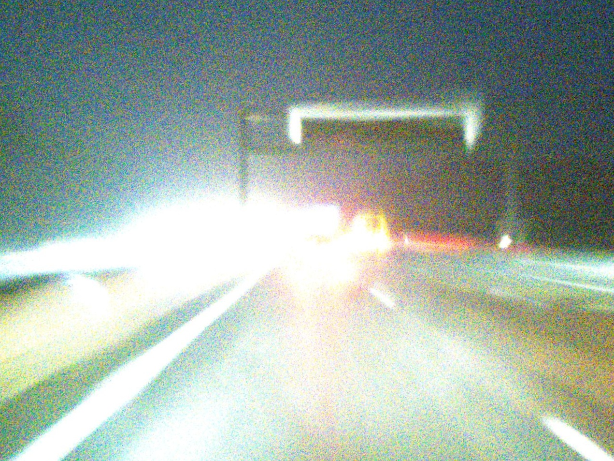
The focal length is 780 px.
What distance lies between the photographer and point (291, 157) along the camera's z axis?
178 ft

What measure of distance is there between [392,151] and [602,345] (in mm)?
44025

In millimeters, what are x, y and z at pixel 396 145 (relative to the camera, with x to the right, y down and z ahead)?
(6293, -5669, 54703)

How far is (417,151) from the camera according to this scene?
180ft

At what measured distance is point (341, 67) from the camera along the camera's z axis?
176 ft

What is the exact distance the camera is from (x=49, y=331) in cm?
886

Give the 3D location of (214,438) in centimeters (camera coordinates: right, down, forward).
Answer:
(-72, 155, 612)

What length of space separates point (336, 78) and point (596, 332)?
43067 mm

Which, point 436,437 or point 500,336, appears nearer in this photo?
point 436,437

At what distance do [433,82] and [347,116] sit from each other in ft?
20.9

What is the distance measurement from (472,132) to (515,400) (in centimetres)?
4860

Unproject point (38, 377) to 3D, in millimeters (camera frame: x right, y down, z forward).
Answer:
(-2714, 1412, 7956)

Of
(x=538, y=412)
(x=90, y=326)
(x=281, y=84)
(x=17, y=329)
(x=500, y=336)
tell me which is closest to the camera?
(x=538, y=412)

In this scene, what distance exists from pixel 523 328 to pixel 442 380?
5.33 meters

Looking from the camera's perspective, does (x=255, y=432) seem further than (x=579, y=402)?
No

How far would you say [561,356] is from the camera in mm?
10109

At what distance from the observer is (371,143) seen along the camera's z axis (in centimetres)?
5443

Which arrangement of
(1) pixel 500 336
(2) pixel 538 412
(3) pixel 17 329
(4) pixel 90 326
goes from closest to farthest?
1. (2) pixel 538 412
2. (3) pixel 17 329
3. (4) pixel 90 326
4. (1) pixel 500 336

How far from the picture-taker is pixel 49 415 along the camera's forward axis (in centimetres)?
658

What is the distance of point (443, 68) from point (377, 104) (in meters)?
5.08

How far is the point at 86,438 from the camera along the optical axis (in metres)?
6.06

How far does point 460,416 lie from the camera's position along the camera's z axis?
22.1 feet

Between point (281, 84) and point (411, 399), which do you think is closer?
point (411, 399)
